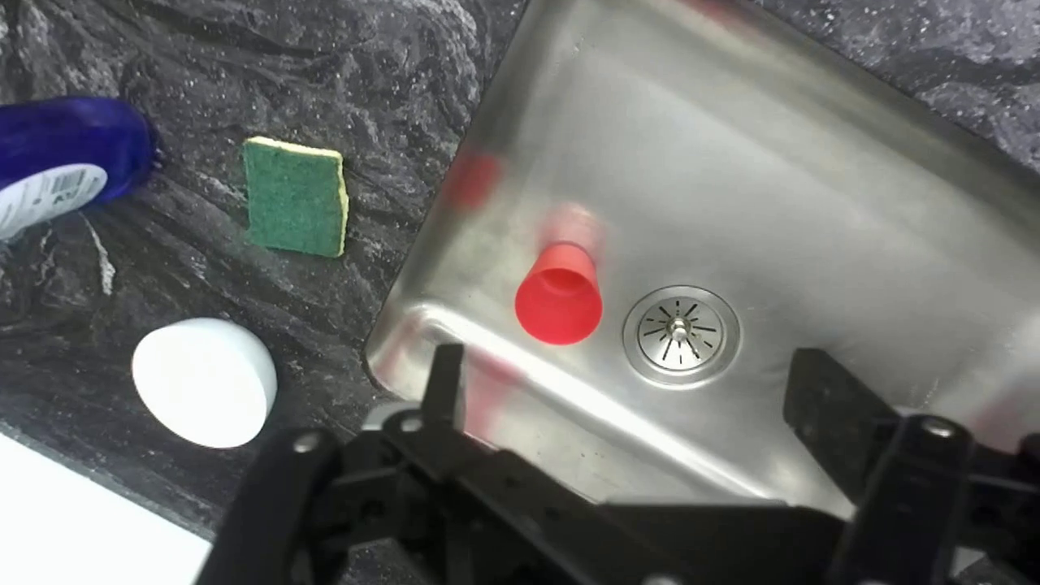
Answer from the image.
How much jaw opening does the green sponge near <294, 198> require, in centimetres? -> Approximately 7.6 centimetres.
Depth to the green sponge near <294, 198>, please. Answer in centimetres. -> Approximately 43.4 centimetres.
